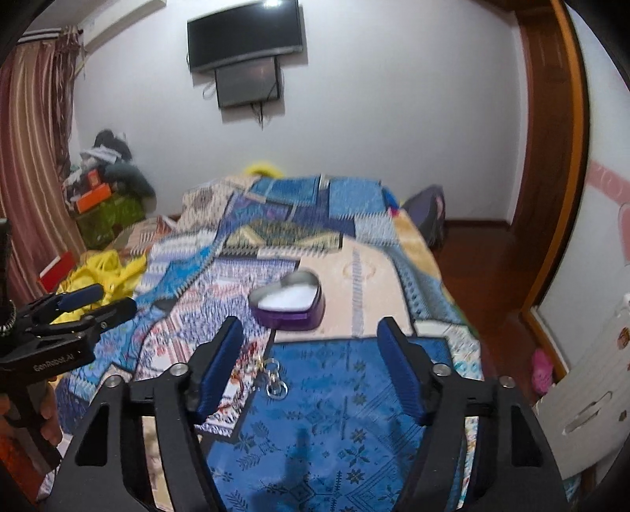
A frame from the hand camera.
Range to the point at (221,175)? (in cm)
155 cm
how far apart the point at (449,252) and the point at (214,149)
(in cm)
175 cm
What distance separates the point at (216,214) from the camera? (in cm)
71 cm
